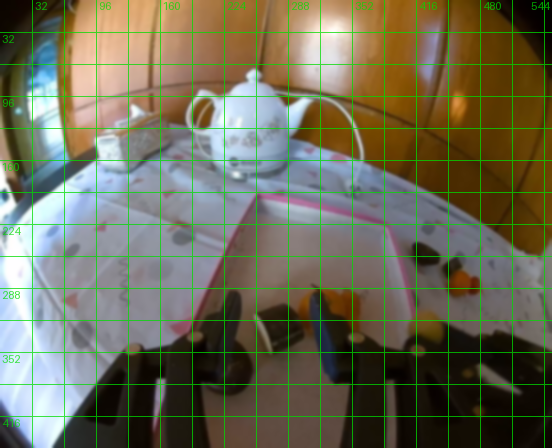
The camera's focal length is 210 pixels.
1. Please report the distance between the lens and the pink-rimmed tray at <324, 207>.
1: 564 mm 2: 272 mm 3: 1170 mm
2
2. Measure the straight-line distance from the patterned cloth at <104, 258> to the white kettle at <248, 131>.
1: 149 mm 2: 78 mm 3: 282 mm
3
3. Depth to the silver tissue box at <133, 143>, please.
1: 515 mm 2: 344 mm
2
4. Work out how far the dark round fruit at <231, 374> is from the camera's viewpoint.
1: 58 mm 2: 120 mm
2
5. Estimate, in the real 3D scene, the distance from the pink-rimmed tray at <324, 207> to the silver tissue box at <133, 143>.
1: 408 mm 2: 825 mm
1
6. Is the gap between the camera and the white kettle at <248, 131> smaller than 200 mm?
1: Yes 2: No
2
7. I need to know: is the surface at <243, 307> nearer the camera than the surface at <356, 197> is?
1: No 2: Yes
2
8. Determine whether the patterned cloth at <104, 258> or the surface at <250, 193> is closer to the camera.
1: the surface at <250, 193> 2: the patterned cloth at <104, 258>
2
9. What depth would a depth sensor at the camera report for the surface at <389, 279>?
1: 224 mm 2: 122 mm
1
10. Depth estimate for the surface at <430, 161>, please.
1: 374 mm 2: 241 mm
1
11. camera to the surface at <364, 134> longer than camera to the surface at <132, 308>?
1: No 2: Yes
2
